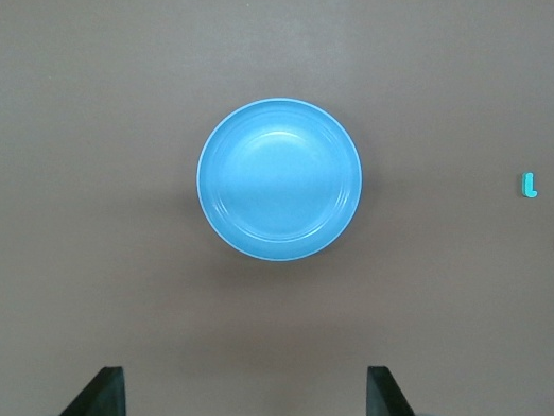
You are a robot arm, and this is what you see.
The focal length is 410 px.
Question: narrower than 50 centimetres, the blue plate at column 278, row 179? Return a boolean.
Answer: True

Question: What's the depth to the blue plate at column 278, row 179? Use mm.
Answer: It's 509 millimetres away.

